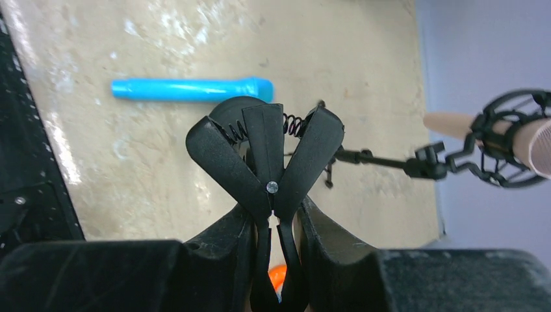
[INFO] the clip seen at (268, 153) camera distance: 0.10m
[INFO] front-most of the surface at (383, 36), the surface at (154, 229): the surface at (154, 229)
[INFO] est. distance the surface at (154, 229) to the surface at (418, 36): 0.66m
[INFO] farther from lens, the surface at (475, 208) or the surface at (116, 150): the surface at (475, 208)
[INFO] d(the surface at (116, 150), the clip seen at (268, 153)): 0.39m
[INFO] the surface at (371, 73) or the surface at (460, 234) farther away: the surface at (460, 234)
